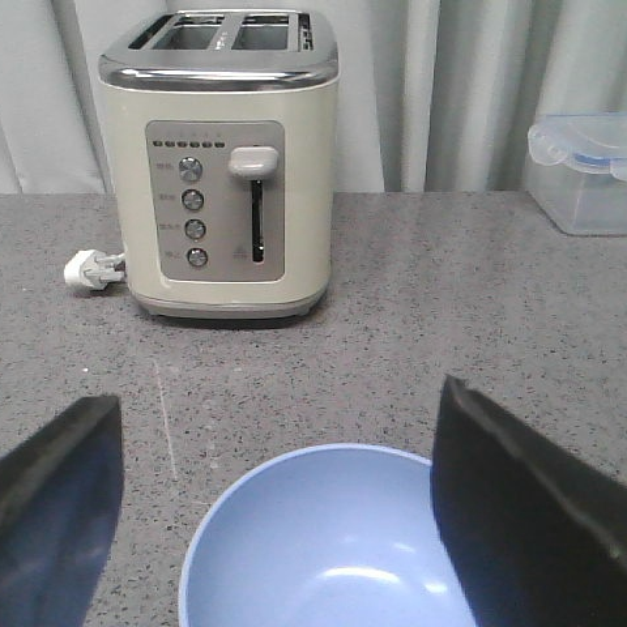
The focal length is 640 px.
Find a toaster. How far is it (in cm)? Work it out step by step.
Position in the image: (217, 165)
Edge pixels: (112, 158), (331, 167)
Size in the image = sqrt((331 - 112)**2 + (167 - 158)**2) = 219 px
Physical size ~ 13.8 cm
Distance from the camera = focal length * physical size / size in the image = 640 * 13.8 / 219 = 40.3 cm
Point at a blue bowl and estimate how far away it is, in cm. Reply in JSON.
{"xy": [320, 549], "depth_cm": 28.8}
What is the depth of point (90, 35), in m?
0.604
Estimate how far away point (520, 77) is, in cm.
65.3
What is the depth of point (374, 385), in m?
0.407
